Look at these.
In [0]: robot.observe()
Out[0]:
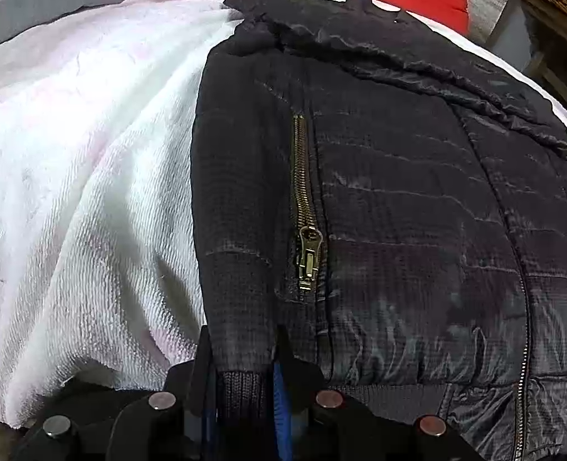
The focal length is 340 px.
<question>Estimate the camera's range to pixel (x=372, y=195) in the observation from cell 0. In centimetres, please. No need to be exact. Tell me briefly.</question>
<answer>19 cm.</answer>
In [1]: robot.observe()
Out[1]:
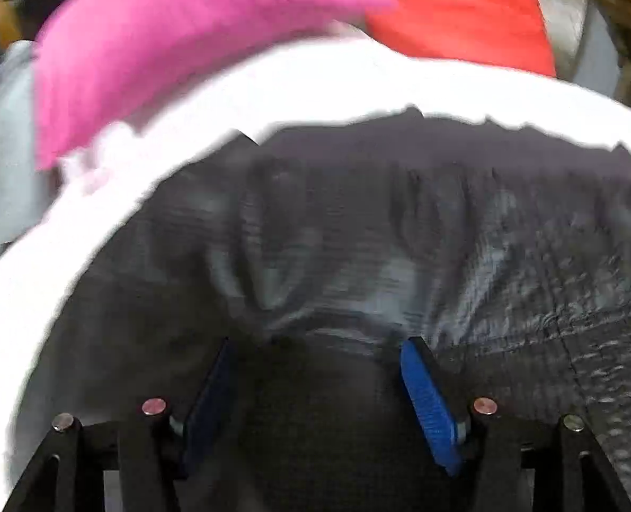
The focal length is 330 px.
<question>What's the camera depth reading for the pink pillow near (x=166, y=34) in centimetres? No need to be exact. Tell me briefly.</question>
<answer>Depth: 18 cm.</answer>
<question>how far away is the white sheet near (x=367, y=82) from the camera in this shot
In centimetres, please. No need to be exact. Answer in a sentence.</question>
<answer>I'd say 29 cm.</answer>
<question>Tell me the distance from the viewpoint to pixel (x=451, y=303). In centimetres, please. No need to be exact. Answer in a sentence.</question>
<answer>It's roughly 12 cm from the lens.</answer>
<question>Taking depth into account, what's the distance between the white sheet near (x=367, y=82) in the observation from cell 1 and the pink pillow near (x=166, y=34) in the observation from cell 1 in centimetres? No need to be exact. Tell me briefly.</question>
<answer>Looks like 20 cm.</answer>
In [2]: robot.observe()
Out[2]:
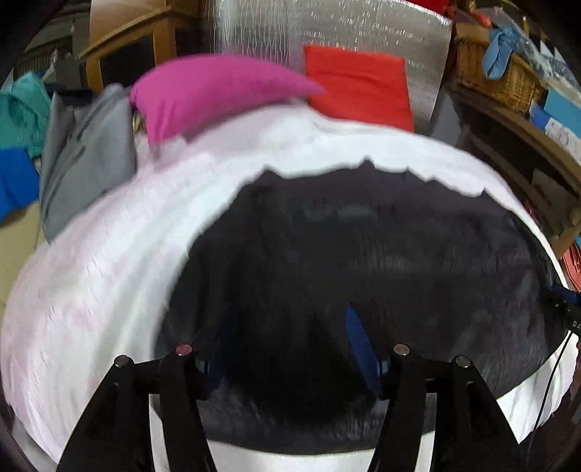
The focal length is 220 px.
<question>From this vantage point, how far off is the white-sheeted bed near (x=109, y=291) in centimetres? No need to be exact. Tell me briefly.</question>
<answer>Around 18 cm.</answer>
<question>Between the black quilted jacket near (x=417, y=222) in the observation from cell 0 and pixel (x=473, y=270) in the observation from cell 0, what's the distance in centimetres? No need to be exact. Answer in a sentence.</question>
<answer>My estimate is 4 cm.</answer>
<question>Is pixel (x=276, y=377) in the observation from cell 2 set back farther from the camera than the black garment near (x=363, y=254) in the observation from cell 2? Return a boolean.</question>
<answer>False</answer>
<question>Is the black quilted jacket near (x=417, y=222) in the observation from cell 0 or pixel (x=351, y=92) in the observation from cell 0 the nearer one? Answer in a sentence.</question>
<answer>The black quilted jacket near (x=417, y=222) in the observation from cell 0 is the nearer one.</answer>
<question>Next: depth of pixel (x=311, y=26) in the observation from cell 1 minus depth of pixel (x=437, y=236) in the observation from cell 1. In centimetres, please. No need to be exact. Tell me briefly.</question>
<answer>Close to 13 cm.</answer>
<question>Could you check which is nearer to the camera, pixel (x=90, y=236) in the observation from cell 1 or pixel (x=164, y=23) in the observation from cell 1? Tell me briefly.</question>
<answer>Looks like pixel (x=164, y=23) in the observation from cell 1.</answer>
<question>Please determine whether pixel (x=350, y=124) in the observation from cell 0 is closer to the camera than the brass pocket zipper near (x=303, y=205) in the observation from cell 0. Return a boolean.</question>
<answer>False</answer>
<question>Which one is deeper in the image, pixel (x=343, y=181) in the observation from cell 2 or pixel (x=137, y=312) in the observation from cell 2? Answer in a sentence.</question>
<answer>The more distant is pixel (x=343, y=181) in the observation from cell 2.</answer>
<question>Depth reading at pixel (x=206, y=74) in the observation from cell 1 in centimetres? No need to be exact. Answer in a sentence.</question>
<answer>I'd say 27 cm.</answer>
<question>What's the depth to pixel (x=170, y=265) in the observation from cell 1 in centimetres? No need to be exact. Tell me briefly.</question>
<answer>Approximately 14 cm.</answer>
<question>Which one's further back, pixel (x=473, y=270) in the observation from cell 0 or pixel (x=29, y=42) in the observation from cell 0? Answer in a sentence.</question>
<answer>Pixel (x=29, y=42) in the observation from cell 0 is more distant.</answer>
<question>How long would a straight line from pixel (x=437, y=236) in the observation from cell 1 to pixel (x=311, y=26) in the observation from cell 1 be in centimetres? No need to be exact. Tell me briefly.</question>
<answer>Just about 26 cm.</answer>
